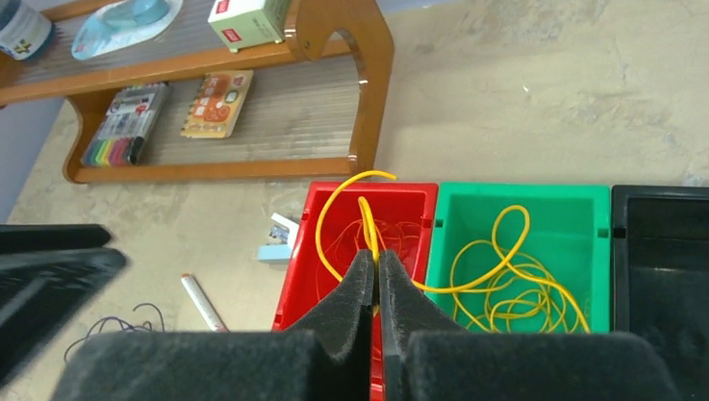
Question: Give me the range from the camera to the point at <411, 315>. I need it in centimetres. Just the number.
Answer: 8.5

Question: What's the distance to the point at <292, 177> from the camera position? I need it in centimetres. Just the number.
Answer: 50.0

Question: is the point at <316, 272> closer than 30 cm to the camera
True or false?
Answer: False

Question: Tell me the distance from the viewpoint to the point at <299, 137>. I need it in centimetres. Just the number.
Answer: 52.2

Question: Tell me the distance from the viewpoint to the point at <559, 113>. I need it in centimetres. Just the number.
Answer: 39.2

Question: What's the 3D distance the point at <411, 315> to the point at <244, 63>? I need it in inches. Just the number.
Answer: 13.2

